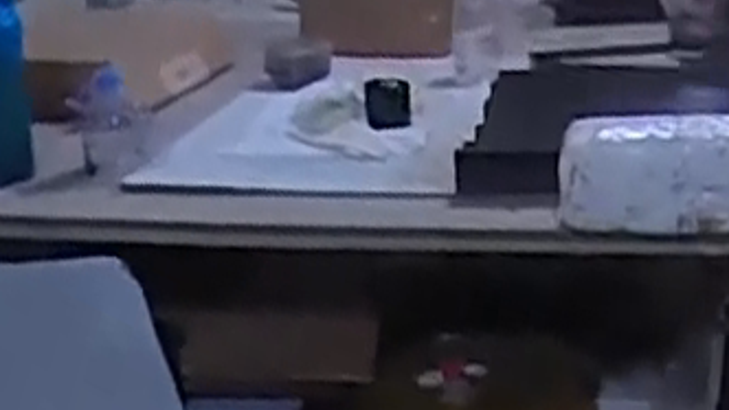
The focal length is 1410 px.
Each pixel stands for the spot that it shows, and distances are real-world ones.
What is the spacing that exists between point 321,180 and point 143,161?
0.246 metres

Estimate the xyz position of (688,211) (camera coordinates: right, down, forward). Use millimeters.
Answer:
(343, 7, 1474)

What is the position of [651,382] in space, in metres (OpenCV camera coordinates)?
(0.412, 0.256, 2.004)

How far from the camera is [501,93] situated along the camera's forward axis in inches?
75.74

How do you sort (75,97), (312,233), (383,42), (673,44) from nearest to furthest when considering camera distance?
(312,233), (75,97), (673,44), (383,42)

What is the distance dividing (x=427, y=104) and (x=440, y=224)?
465mm

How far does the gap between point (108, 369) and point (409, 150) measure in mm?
476

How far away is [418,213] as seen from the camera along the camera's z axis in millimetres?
1659

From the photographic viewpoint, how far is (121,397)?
5.912 feet

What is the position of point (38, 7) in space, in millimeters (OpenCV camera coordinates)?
(-565, -343, 2507)

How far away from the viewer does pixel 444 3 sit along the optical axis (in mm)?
2344

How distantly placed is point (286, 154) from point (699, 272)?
0.573 metres

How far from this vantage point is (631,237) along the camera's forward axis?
1.511m

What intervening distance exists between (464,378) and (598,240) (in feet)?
1.159

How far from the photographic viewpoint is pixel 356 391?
5.915ft

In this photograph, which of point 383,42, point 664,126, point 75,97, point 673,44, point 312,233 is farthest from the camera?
point 383,42

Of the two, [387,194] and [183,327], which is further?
[183,327]

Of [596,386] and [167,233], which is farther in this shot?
[596,386]

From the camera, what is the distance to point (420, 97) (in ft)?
6.775

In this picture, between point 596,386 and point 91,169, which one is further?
point 596,386

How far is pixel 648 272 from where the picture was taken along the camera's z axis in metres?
1.611

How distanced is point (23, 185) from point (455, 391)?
1.992 feet

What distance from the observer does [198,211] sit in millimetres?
1731
